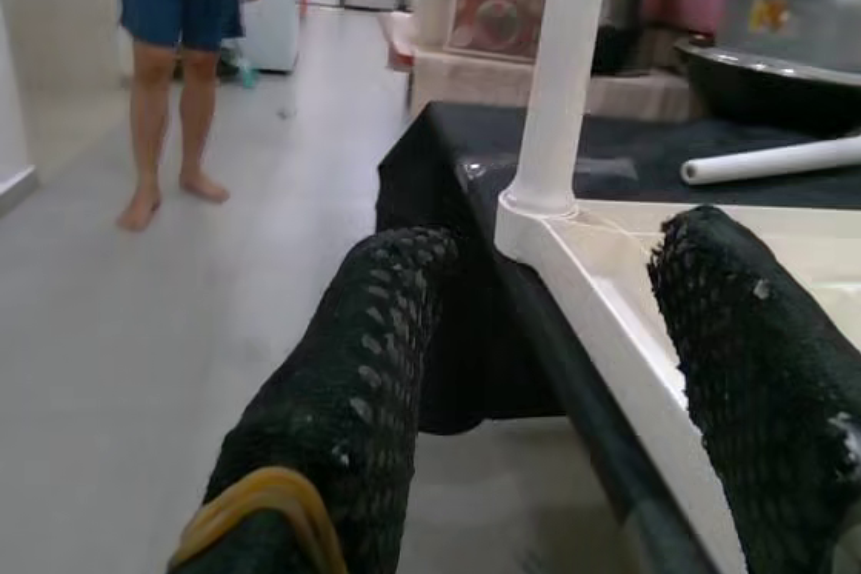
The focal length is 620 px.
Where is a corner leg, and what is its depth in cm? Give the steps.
Pixel: (565, 14)
Edges: (541, 24), (596, 32)
Apparent size = √((596 - 541)² + (32 - 24)²) = 56 px
Actual size ≈ 3.2 cm
Depth = focal length · actual size / apparent size = 620 · 3.2 / 56 = 35.4 cm
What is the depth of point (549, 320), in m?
0.338
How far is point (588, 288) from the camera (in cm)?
31.2
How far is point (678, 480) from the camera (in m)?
0.236
